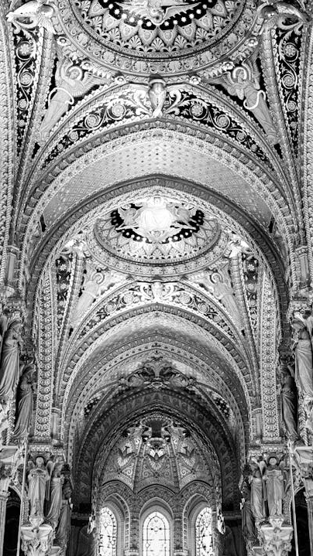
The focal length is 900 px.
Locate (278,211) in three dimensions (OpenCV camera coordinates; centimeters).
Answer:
(241, -131, 1779)

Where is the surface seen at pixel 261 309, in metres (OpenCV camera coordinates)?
(2.75, 0.83, 23.73)

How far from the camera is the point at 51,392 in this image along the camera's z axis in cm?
2389

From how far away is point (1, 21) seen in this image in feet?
52.6

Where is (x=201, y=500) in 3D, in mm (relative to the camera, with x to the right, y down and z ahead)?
(1873, 9213, 37574)

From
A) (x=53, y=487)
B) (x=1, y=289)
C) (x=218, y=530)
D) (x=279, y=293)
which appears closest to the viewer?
(x=1, y=289)

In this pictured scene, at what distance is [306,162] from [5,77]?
5.90m

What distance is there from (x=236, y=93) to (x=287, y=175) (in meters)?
2.00

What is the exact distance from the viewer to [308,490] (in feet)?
55.2

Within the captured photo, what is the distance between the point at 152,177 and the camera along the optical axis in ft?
69.5

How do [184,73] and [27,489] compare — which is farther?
[27,489]

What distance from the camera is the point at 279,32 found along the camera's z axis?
55.6 feet

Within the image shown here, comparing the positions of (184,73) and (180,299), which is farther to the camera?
(180,299)

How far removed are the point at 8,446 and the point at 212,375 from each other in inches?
530

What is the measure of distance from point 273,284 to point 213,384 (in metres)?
10.9

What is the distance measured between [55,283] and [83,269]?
1125mm

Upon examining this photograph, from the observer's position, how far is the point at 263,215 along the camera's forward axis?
67.7 feet

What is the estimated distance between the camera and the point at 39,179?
1783 cm

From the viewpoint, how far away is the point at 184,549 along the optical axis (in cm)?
3674

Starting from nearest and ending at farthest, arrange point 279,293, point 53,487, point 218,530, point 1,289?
point 1,289 → point 279,293 → point 53,487 → point 218,530

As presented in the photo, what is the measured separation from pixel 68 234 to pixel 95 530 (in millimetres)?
16160

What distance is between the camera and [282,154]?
1773 centimetres
